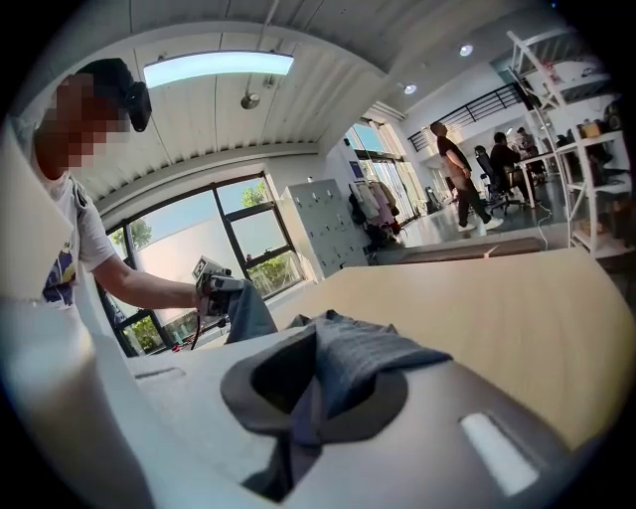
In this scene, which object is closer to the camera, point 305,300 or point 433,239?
point 305,300

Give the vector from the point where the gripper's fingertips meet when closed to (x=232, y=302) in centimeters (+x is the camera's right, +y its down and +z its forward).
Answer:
(-20.7, 6.7, 22.0)

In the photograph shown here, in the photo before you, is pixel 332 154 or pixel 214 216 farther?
pixel 332 154

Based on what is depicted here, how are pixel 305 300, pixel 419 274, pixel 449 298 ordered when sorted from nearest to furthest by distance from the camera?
pixel 449 298 → pixel 419 274 → pixel 305 300

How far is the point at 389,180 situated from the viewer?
439.2 cm

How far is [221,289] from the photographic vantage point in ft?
1.052

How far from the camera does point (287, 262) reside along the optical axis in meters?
2.665

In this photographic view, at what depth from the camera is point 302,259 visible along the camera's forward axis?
252.5 centimetres

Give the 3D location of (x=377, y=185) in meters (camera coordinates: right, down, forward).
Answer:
(1.260, -1.498, 3.000)

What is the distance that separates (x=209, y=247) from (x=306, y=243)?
1555mm

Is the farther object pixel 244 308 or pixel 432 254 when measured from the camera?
pixel 432 254

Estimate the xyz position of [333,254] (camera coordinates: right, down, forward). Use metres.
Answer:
(0.205, 0.003, 2.210)

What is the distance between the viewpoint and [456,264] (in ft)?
1.230

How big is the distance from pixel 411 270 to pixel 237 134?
8.716 ft

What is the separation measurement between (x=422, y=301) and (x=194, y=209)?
2957 millimetres

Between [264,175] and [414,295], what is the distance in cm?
296.3

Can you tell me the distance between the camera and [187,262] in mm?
1867

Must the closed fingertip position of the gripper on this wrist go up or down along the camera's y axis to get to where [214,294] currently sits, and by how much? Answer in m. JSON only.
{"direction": "down", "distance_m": 0.054}

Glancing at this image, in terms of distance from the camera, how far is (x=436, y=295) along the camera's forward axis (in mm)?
307

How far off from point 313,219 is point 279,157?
1.456 metres

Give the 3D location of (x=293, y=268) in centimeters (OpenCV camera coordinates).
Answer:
(-47.4, 27.7, 270.7)

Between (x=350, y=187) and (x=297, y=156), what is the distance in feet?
3.992

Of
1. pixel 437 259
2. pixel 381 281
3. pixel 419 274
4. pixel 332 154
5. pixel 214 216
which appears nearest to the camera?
pixel 419 274

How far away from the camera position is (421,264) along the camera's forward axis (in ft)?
1.642

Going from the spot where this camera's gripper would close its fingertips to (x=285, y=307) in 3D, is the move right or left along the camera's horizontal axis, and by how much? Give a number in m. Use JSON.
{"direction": "left", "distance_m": 0.149}

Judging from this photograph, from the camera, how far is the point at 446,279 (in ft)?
1.118

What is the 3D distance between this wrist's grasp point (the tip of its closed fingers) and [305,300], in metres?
0.574
